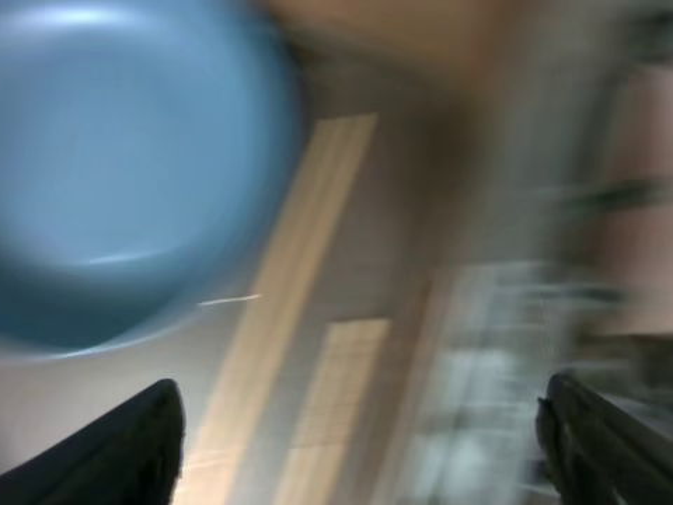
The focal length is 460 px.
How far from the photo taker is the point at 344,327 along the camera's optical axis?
25.8cm

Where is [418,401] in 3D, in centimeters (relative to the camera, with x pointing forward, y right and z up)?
(25.7, 4.7, -8.5)

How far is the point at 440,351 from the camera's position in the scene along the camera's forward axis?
0.26 meters

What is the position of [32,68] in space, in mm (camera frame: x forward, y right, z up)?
(253, -166, 101)

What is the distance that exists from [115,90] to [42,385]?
0.17 metres

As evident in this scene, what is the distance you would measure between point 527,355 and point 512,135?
12.9cm

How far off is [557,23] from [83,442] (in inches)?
12.27

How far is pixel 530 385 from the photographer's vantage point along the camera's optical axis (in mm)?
257

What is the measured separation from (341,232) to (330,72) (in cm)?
9.3

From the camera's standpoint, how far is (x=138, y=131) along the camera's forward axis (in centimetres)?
25.6

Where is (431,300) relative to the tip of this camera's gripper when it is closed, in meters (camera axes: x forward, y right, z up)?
(0.164, 0.051, 0.007)

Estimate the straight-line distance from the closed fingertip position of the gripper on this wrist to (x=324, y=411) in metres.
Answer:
0.17

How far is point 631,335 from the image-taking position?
0.26 meters

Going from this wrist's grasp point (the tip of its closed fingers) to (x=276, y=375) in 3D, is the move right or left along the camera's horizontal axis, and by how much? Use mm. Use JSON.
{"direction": "left", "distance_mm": 37}

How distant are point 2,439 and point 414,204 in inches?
10.22

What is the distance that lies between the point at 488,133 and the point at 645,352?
15.9 cm

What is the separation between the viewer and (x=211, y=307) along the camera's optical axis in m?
0.26

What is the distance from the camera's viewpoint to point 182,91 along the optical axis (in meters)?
0.26

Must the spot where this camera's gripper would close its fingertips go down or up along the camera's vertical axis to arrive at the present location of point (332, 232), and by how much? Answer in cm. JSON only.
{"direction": "up", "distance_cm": 4.6}

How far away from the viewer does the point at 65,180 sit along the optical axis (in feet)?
0.83

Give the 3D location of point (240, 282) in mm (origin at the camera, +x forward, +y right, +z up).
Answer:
(258, -53, -17)

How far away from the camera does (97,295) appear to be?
0.25 meters
